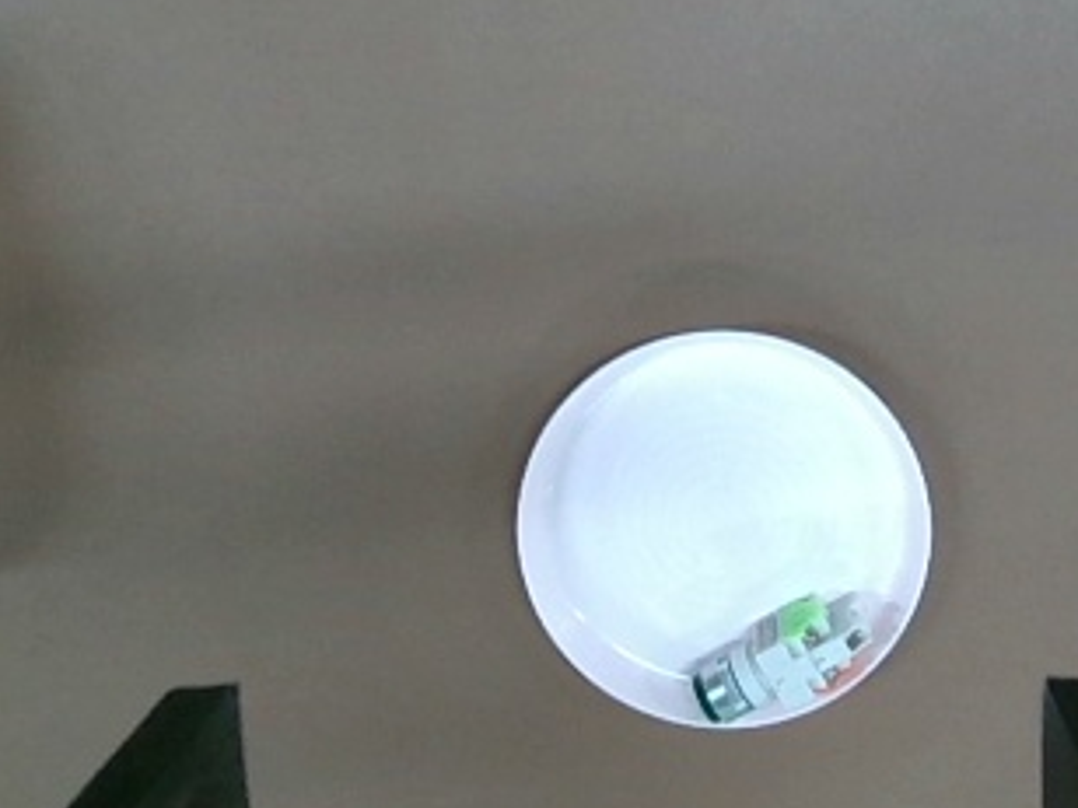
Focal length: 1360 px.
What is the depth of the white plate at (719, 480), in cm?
61.0
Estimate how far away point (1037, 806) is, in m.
0.63
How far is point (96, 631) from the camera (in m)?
0.63
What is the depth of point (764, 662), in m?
0.60
